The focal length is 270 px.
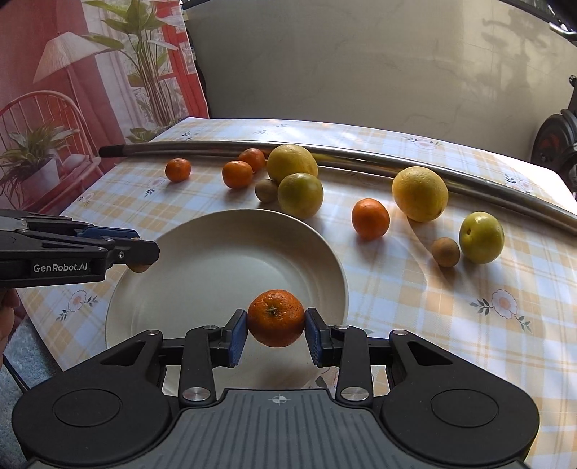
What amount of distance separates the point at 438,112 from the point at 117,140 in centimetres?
144.6

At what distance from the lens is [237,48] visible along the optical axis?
4.138ft

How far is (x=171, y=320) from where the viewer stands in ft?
0.709

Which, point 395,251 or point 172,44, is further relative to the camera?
point 172,44

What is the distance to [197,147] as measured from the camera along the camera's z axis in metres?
0.419

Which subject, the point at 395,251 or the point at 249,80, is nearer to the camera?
the point at 395,251

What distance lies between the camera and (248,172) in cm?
32.9

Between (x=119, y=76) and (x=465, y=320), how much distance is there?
106.3 cm

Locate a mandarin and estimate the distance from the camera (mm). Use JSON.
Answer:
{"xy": [276, 318], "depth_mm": 132}

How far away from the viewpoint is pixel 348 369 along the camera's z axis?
0.228 feet

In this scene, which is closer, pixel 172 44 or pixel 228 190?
pixel 228 190

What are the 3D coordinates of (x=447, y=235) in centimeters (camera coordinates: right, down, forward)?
(17.8, -1.8, 23.8)

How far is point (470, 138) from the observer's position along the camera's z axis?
1.043 meters

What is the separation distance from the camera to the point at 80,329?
0.725 feet

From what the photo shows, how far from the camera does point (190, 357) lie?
0.247ft

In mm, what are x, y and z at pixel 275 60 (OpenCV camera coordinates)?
(-1, -1083, 1243)

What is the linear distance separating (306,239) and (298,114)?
1456 mm

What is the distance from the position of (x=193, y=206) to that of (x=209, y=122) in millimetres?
355
